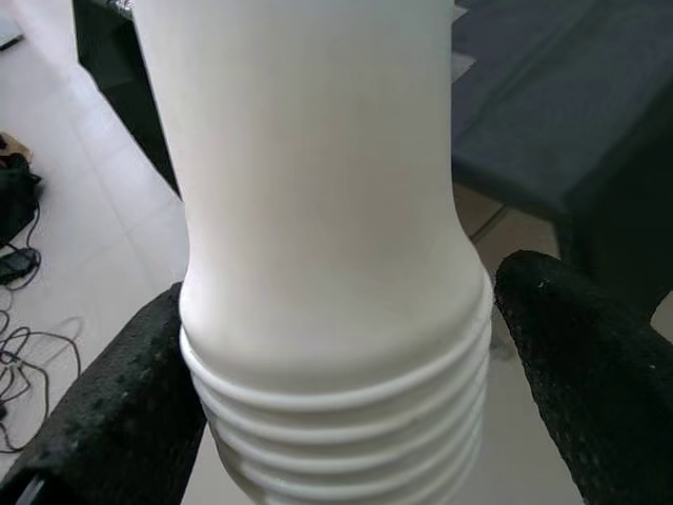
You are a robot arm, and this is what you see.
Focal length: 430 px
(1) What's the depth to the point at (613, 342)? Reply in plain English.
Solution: In this image, the depth of the point at (613, 342) is roughly 6.4 cm.
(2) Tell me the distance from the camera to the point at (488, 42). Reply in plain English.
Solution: Seen from the camera, the point at (488, 42) lies at a depth of 23.1 cm.
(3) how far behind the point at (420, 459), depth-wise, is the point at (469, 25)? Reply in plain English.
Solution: The front-to-back separation from the point at (420, 459) back to the point at (469, 25) is 18.3 cm.
